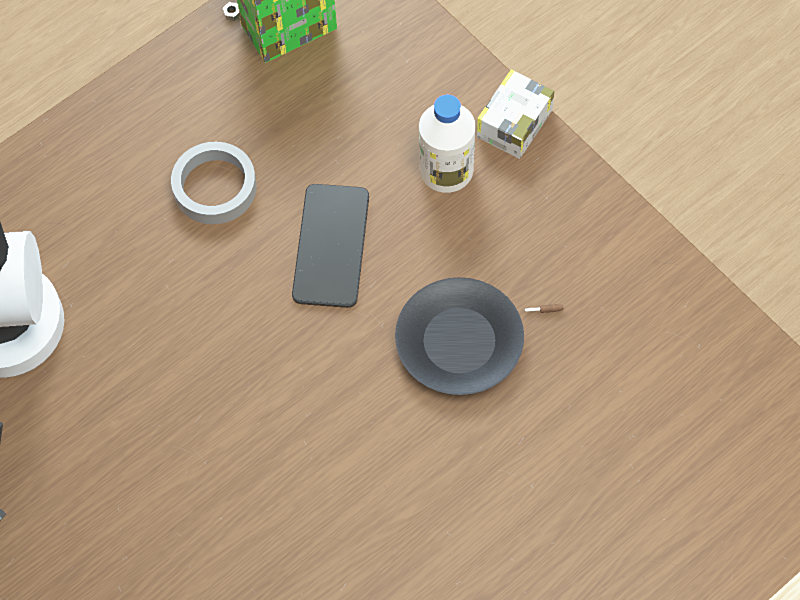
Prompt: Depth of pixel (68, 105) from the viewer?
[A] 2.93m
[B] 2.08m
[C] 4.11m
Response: B

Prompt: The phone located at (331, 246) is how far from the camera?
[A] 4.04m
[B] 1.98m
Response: B

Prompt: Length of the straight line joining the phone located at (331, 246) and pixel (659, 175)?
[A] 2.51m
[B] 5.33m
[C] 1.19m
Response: C

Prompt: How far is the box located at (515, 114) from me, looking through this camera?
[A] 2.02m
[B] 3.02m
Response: A

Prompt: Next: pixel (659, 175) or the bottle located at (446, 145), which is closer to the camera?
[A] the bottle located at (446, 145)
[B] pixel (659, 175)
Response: A

